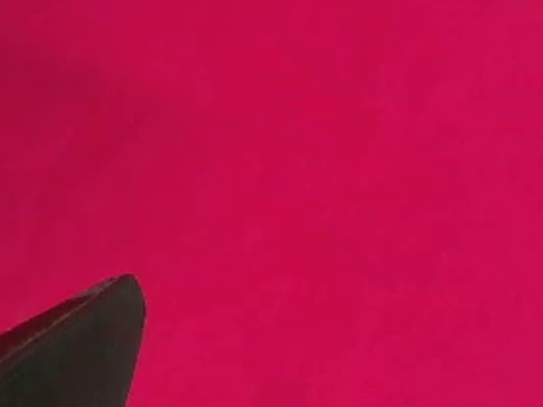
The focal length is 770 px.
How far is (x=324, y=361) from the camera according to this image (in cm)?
31.3

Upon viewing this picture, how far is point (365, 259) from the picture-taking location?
1.034 ft

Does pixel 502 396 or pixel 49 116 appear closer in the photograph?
pixel 49 116

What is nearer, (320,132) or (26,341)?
(26,341)

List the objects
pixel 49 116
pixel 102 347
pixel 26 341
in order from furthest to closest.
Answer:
pixel 49 116 → pixel 102 347 → pixel 26 341

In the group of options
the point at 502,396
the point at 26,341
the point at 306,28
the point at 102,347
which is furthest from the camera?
the point at 502,396

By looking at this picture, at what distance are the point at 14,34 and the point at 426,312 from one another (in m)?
0.20

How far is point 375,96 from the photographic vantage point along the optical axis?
304 mm

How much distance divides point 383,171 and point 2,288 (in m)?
0.15

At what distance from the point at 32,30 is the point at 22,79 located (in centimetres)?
1.5

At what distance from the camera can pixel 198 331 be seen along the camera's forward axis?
0.28 m

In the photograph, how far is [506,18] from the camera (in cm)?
33.2

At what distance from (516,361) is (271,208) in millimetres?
166

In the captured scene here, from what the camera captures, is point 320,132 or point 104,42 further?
point 320,132

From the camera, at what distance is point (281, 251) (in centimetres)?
29.5

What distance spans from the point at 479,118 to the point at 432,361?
11.2 cm

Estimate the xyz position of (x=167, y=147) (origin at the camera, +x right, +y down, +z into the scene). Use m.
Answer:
(-0.035, -0.018, 0.265)

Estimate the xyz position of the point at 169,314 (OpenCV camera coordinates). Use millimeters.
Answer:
(-36, 40, 276)

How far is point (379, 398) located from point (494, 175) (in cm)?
11.4

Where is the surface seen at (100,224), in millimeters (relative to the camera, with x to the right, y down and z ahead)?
(-56, 7, 259)

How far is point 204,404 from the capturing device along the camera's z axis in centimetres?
28.9

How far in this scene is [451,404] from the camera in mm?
354

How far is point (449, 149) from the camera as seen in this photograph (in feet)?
1.08
